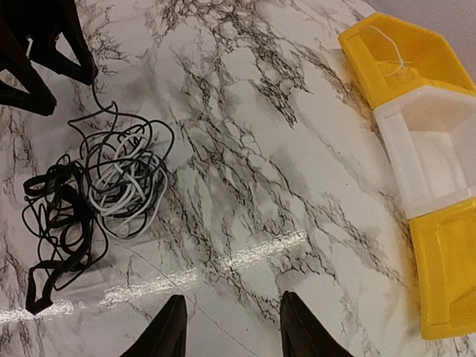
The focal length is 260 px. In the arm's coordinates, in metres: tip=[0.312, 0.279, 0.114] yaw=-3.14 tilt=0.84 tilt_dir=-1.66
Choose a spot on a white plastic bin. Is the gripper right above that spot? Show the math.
White plastic bin: at (427, 126)
Going straight down, the gripper lands at: (220, 291)
Gap right in the picture ≈ 0.260 m
Gap up in the picture ≈ 0.170 m
Picture right, in the arm's axes = (cos(yaw), sin(yaw)) = (cos(-3.14), sin(-3.14)) = (-1.000, -0.002)
Picture up, in the arm's axes = (-sin(yaw), cos(yaw)) = (0.002, -1.000)
Move = gap right × picture right + gap up × picture up = 0.260 × (-1.000, -0.002) + 0.170 × (0.002, -1.000) = (-0.260, -0.171) m
Target = tip + move = (0.312, 0.279) + (-0.260, -0.171) = (0.052, 0.108) m
Distance to move = √((-0.260)² + (-0.171)²) = 0.311 m
Lined up (within 0.02 m)? 0.311 ≥ 0.02, so no
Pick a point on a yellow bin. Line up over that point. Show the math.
Yellow bin: at (427, 61)
Going straight down, the gripper lands at: (220, 291)
Gap right in the picture ≈ 0.313 m
Gap up in the picture ≈ 0.288 m
Picture right, in the arm's axes = (cos(yaw), sin(yaw)) = (cos(-3.14), sin(-3.14)) = (-1.000, -0.002)
Picture up, in the arm's axes = (-sin(yaw), cos(yaw)) = (0.002, -1.000)
Move = gap right × picture right + gap up × picture up = 0.313 × (-1.000, -0.002) + 0.288 × (0.002, -1.000) = (-0.312, -0.289) m
Target = tip + move = (0.312, 0.279) + (-0.312, -0.289) = (0.000, -0.010) m
Distance to move = √((-0.312)² + (-0.289)²) = 0.425 m
Lined up to begin with (within 0.02 m)? 0.425 ≥ 0.02, so no
